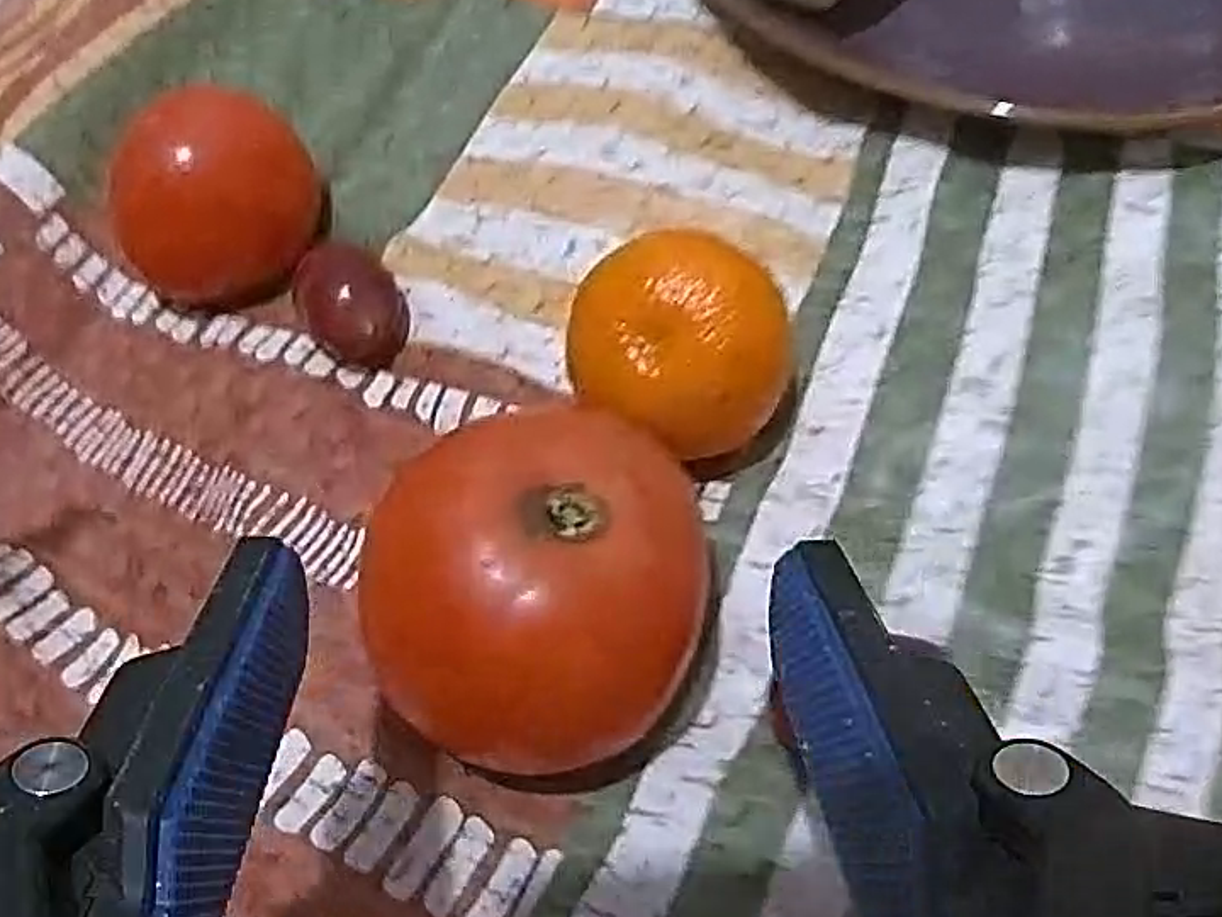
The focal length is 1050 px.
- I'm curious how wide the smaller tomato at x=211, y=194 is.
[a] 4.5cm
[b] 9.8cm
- a
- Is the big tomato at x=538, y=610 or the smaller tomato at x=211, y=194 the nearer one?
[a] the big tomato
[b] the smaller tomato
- a
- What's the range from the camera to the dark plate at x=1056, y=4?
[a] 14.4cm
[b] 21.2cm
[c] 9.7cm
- b
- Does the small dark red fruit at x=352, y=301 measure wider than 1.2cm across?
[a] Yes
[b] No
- a
